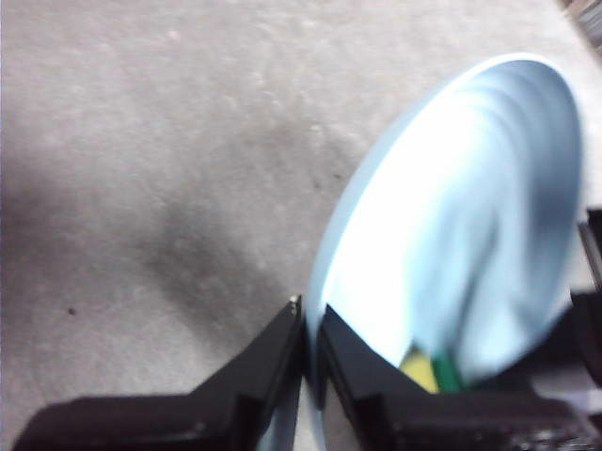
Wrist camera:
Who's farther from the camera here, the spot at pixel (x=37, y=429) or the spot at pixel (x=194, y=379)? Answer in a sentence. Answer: In this photo, of the spot at pixel (x=37, y=429) and the spot at pixel (x=194, y=379), the more distant one is the spot at pixel (x=194, y=379).
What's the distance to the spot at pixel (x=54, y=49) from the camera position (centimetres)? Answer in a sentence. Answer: By my estimate, the spot at pixel (x=54, y=49) is 28.4 cm from the camera.
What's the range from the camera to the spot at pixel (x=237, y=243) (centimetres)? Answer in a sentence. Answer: The range from the camera to the spot at pixel (x=237, y=243) is 30.0 cm.
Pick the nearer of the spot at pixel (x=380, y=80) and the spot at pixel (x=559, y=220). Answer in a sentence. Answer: From the camera's viewpoint, the closer of the spot at pixel (x=380, y=80) and the spot at pixel (x=559, y=220) is the spot at pixel (x=559, y=220).
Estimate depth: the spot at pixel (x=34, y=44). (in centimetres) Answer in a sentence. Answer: Measured from the camera, the spot at pixel (x=34, y=44) is 27.9 cm away.
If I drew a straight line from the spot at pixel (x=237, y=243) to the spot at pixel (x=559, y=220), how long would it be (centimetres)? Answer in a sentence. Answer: The actual distance between the spot at pixel (x=237, y=243) and the spot at pixel (x=559, y=220) is close to 19.5 cm.
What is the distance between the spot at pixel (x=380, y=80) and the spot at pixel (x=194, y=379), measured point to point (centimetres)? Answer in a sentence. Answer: Taking depth into account, the spot at pixel (x=380, y=80) and the spot at pixel (x=194, y=379) are 34.0 cm apart.
